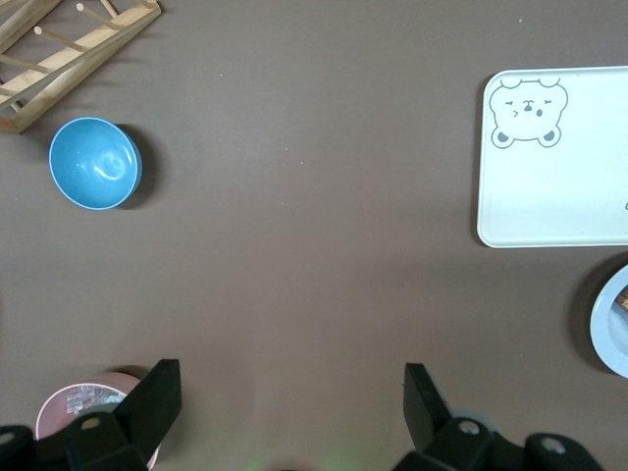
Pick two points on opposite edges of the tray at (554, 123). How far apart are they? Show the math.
Actual size ≈ 26.7 cm
Opposite edges: (552, 70), (552, 245)
Apparent size = 245 - 70 = 175 px
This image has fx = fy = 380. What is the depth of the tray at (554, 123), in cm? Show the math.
Depth = focal length * actual size / apparent size = 380 * 26.7 / 175 = 58.0 cm
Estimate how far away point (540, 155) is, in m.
0.583
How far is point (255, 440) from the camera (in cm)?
69.5
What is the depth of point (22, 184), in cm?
62.3
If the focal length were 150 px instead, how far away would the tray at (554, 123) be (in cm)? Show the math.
Depth = focal length * actual size / apparent size = 150 * 26.7 / 175 = 22.9 cm
